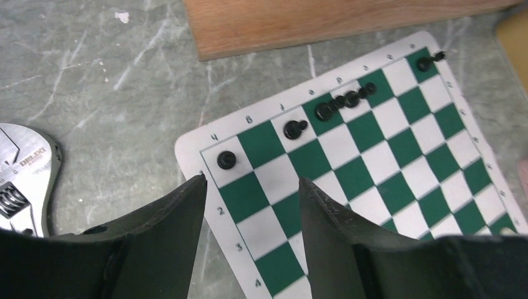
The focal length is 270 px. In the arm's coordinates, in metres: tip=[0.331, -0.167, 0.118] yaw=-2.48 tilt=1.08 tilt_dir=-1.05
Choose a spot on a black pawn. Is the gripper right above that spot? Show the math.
Black pawn: at (226, 160)
Where the gripper would land: (228, 189)
Offset right in the picture ≈ -0.004 m
Offset up in the picture ≈ 0.026 m
Picture right, in the arm's axes = (cos(yaw), sin(yaw)) = (cos(-2.48), sin(-2.48)) = (-0.789, -0.614)
Picture up, in the arm's axes = (-sin(yaw), cos(yaw)) = (0.614, -0.789)
Move = offset right · picture right + offset up · picture up = -0.004 · (-0.789, -0.614) + 0.026 · (0.614, -0.789) = (0.019, -0.018) m
Target = tip + move = (0.331, -0.167) + (0.019, -0.018) = (0.350, -0.185) m
Distance to move = √(0.019² + (-0.018)²) = 0.026 m
Lined up (within 0.02 m)? 0.026 ≥ 0.02, so no
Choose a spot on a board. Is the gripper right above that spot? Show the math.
Board: at (398, 158)
Where the gripper would land: (228, 189)
Offset right in the picture ≈ 0.186 m
Offset up in the picture ≈ 0.037 m
Picture right, in the arm's axes = (cos(yaw), sin(yaw)) = (cos(-2.48), sin(-2.48)) = (-0.789, -0.614)
Picture up, in the arm's axes = (-sin(yaw), cos(yaw)) = (0.614, -0.789)
Move = offset right · picture right + offset up · picture up = 0.186 · (-0.789, -0.614) + 0.037 · (0.614, -0.789) = (-0.124, -0.143) m
Target = tip + move = (0.331, -0.167) + (-0.124, -0.143) = (0.207, -0.310) m
Distance to move = √((-0.124)² + (-0.143)²) = 0.189 m
Lined up (within 0.02 m)? 0.189 ≥ 0.02, so no
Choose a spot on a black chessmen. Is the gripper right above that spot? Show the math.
Black chessmen: at (426, 61)
Where the gripper would land: (228, 189)
Offset right in the picture ≈ 0.222 m
Offset up in the picture ≈ 0.149 m
Picture right, in the arm's axes = (cos(yaw), sin(yaw)) = (cos(-2.48), sin(-2.48)) = (-0.789, -0.614)
Picture up, in the arm's axes = (-sin(yaw), cos(yaw)) = (0.614, -0.789)
Move = offset right · picture right + offset up · picture up = 0.222 · (-0.789, -0.614) + 0.149 · (0.614, -0.789) = (-0.084, -0.254) m
Target = tip + move = (0.331, -0.167) + (-0.084, -0.254) = (0.247, -0.421) m
Distance to move = √((-0.084)² + (-0.254)²) = 0.268 m
Lined up (within 0.02 m)? 0.268 ≥ 0.02, so no
